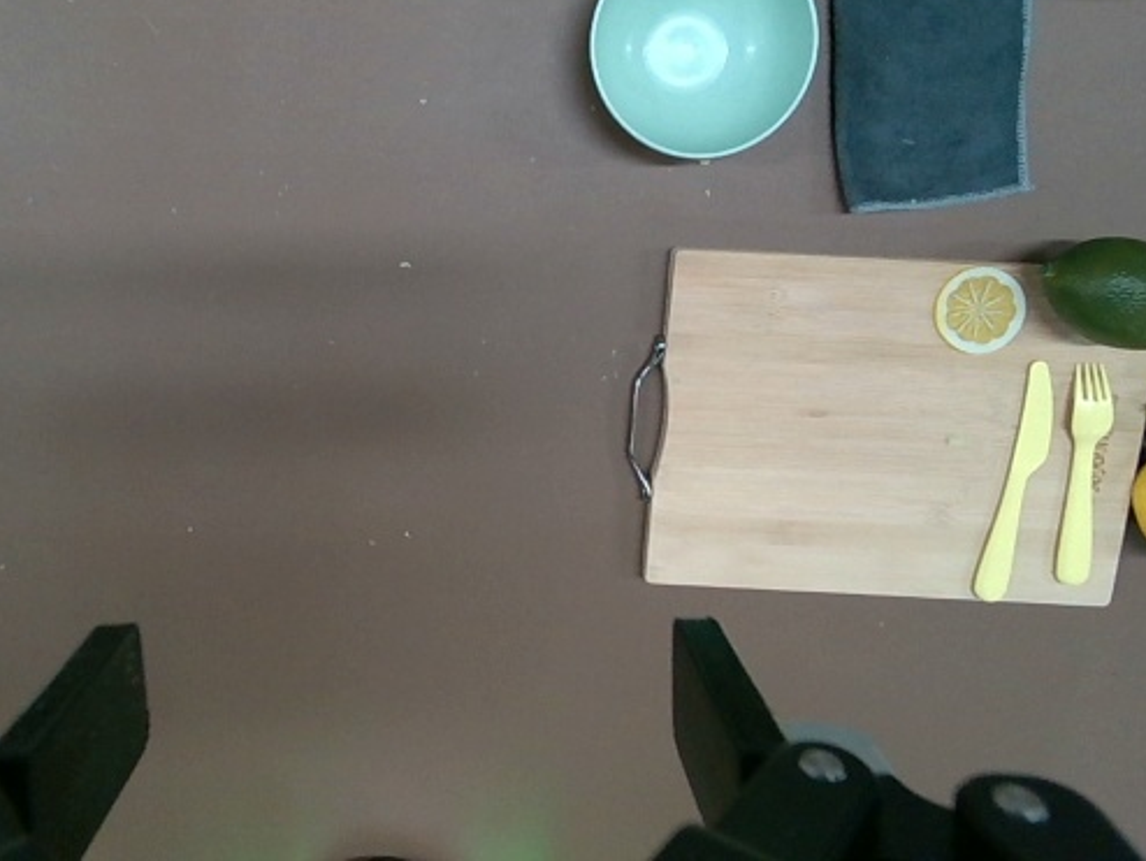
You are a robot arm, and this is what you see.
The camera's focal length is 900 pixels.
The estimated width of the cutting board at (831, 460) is 326mm.
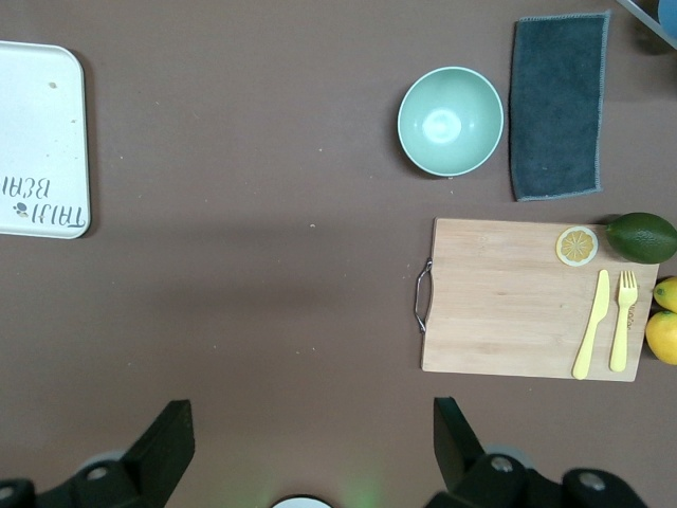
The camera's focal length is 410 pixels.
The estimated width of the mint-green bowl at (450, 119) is 134mm.
